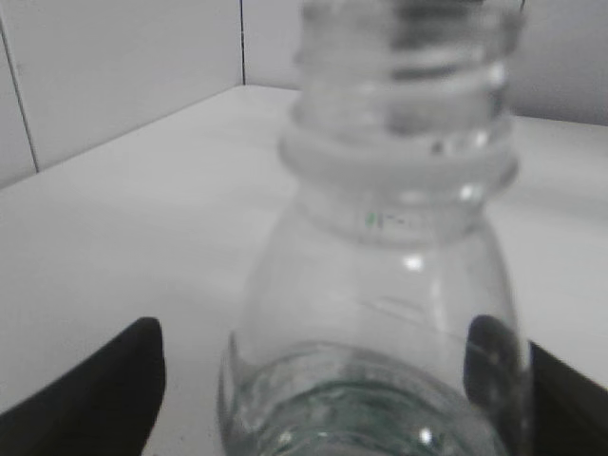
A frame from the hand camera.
[request] Checking: how far is the bottle at (399, 190) from my camera right now? Measure in cm.
[reply] about 41.9 cm
[request] How much more depth does the surface at (119, 104) have than the surface at (80, 234)? Measure in cm.
[reply] about 16.6 cm
[request] How far does the bottle at (399, 190) sit from the surface at (186, 387)? Measure in cm.
[reply] about 26.1 cm
[request] Relative to the camera, is the surface at (182, 230) farther off than the surface at (186, 387)? Return a boolean.
[reply] true
[request] What's the depth of the surface at (328, 123) in this frame? Measure in cm.
[reply] about 57.8 cm
[request] How far does the surface at (503, 180) lie from the point of view of this shot? Measure in cm.
[reply] about 44.3 cm
[request] What is the true 3D distance from the surface at (80, 234) to the surface at (328, 123)? Measure in cm.
[reply] about 33.0 cm
